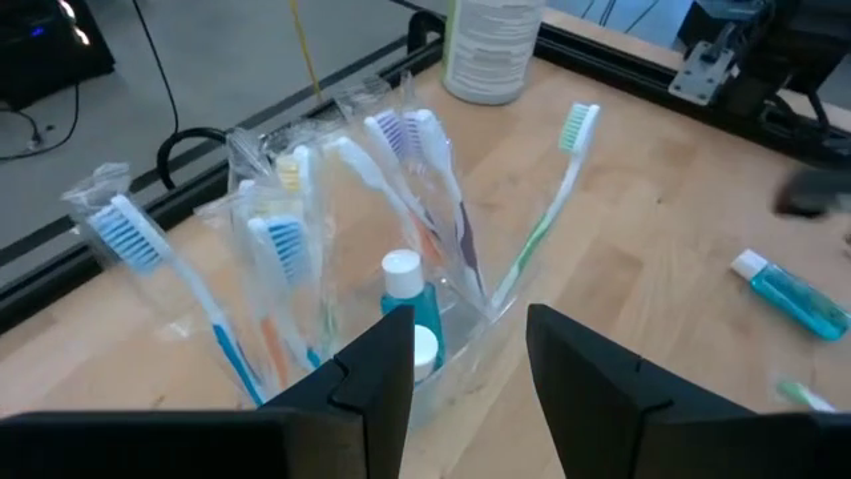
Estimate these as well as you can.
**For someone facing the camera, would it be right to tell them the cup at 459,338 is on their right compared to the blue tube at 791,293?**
yes

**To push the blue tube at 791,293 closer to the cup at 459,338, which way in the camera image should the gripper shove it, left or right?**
left

